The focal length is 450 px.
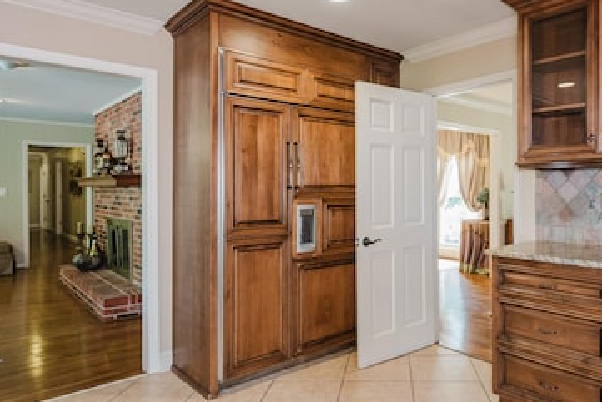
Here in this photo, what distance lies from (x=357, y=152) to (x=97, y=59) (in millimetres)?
1795

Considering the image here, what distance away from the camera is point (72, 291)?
244 inches

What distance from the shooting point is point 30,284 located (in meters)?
6.83

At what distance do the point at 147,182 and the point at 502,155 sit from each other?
217 inches

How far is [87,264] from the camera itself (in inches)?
257

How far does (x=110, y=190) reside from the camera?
6811 mm

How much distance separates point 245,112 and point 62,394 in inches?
83.1

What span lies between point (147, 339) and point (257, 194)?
1.32m

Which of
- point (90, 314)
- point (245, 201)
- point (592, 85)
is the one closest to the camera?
point (592, 85)

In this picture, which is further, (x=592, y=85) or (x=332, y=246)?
(x=332, y=246)

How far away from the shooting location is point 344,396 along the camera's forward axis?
283cm

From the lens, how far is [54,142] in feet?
28.8

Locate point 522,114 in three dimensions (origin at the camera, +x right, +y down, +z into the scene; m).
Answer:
(1.36, -0.53, 2.51)

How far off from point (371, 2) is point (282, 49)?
718mm

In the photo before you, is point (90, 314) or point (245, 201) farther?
point (90, 314)

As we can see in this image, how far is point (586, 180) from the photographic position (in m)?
2.52

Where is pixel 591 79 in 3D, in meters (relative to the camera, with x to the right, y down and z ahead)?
(1.58, -0.67, 2.16)

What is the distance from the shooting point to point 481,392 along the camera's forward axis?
2701 mm

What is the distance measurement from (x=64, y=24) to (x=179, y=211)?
1.35 metres

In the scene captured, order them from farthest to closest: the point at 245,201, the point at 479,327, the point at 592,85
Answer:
the point at 479,327, the point at 245,201, the point at 592,85

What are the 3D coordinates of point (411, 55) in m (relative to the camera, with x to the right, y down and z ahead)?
(0.98, -1.27, 3.76)

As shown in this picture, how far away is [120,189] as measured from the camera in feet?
21.0

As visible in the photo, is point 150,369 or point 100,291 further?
point 100,291
